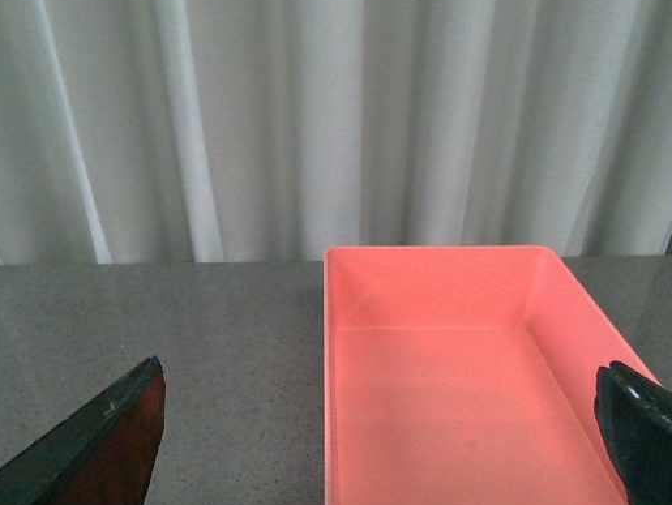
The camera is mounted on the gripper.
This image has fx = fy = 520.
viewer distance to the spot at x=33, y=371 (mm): 525
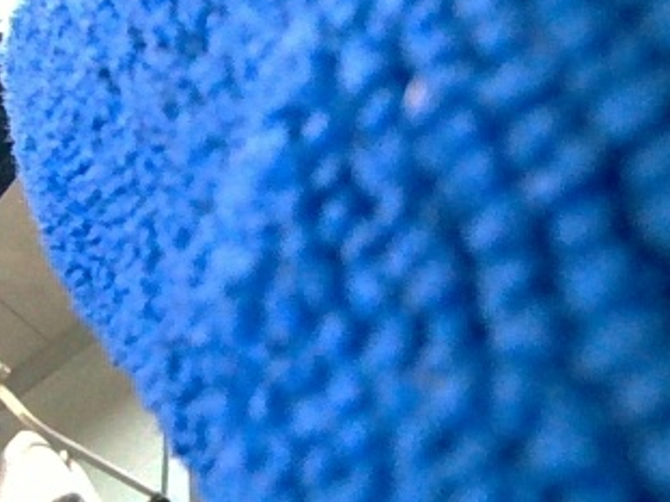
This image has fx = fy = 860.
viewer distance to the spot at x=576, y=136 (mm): 62
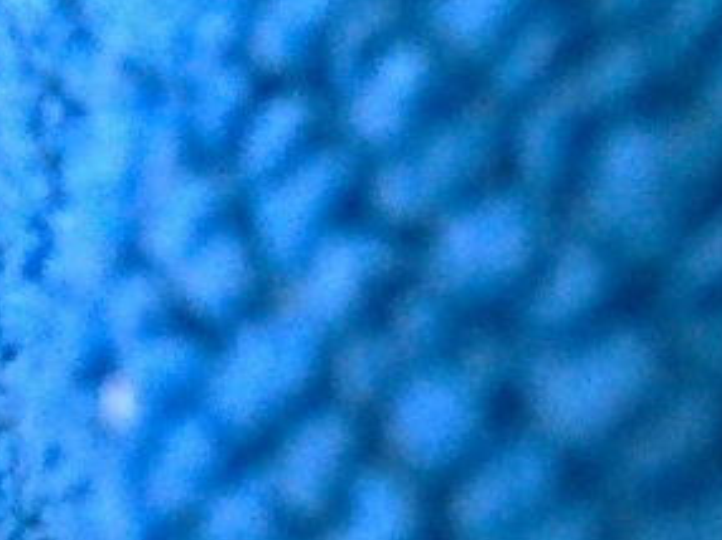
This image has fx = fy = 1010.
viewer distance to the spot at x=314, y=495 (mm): 21
